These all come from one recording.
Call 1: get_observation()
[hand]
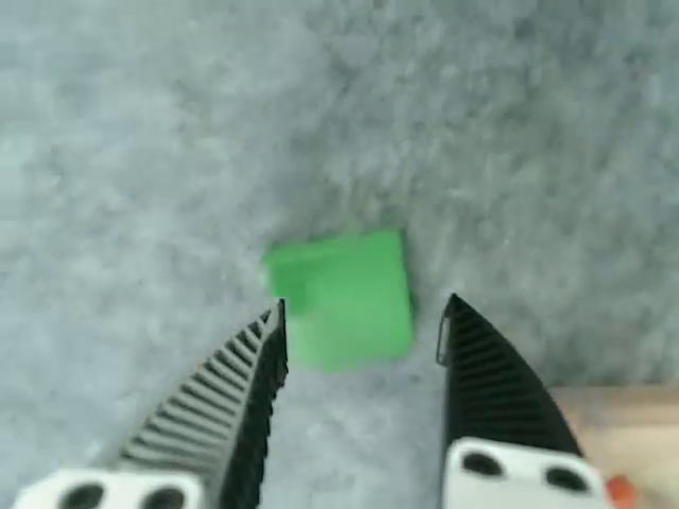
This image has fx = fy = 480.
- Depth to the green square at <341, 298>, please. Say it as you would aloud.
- Thirteen centimetres.
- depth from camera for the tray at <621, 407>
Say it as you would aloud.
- Fifteen centimetres.
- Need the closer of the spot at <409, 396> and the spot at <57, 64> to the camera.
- The spot at <57, 64>.
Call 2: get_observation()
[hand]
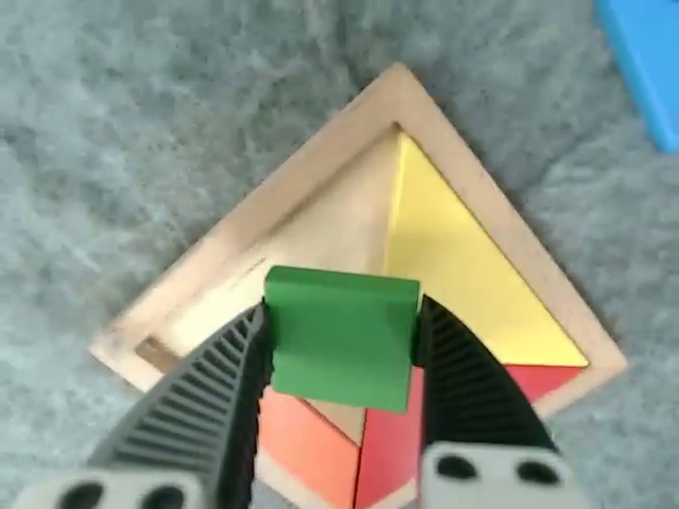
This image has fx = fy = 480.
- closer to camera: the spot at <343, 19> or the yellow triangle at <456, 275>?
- The spot at <343, 19>.
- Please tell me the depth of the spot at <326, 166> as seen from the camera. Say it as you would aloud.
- Thirteen centimetres.
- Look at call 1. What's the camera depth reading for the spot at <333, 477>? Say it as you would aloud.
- Sixteen centimetres.
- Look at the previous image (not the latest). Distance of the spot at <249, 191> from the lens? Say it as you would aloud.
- Twelve centimetres.
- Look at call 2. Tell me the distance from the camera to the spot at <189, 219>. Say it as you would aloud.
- Fourteen centimetres.
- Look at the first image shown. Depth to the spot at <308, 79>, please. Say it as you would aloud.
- Eleven centimetres.
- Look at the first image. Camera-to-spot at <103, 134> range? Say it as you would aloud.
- Twelve centimetres.
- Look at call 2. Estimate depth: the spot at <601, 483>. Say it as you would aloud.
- Nineteen centimetres.
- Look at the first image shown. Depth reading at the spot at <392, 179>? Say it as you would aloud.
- Twelve centimetres.
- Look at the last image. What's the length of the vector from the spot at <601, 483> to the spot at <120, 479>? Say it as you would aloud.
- Nineteen centimetres.
